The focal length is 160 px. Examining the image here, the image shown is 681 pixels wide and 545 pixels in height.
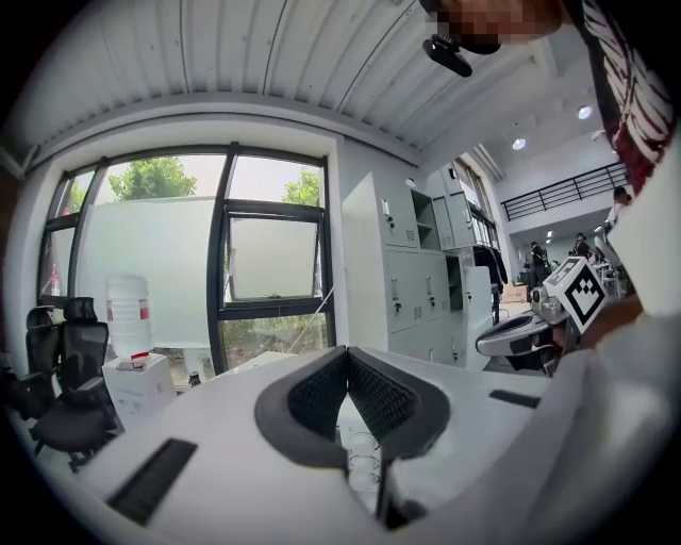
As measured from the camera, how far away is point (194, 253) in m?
0.95

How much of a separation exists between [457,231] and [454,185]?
7.234ft

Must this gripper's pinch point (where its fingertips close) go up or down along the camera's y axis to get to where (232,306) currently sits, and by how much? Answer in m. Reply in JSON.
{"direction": "down", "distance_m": 0.228}

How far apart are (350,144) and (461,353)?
215.0 cm

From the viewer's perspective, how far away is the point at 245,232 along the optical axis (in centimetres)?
122.6

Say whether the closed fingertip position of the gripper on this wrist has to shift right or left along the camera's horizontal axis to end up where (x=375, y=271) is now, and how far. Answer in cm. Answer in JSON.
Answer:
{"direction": "right", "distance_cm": 15.7}

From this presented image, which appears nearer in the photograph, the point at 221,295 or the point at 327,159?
the point at 221,295

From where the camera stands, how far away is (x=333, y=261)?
133.3 centimetres

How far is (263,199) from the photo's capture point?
128.4cm

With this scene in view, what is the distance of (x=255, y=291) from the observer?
132.3 cm

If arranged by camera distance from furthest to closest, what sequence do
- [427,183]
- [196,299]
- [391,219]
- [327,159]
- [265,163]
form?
[427,183], [327,159], [265,163], [196,299], [391,219]

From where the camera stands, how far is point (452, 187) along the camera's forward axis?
2.27 m

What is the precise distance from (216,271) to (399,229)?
4.105 ft

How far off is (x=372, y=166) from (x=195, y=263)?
1.80 m

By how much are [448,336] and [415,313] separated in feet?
1.39

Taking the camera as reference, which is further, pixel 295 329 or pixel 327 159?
pixel 327 159

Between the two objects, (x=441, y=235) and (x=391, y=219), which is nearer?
(x=391, y=219)

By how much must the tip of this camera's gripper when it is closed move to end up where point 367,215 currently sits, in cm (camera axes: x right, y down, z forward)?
(13.0, -35.1, 77.2)

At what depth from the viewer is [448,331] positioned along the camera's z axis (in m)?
0.95

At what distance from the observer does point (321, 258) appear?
1.38 metres

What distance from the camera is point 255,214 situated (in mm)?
1212

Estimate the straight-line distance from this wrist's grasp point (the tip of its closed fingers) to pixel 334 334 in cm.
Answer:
131.1

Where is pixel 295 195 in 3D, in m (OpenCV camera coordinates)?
(-0.461, -0.697, 1.431)

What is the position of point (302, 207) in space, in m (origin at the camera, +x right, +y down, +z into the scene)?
(-0.363, -0.544, 1.362)

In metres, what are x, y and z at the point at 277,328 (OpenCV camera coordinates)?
(-0.558, 0.513, 1.250)

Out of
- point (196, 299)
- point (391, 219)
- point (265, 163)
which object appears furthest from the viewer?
point (265, 163)

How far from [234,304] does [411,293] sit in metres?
1.20
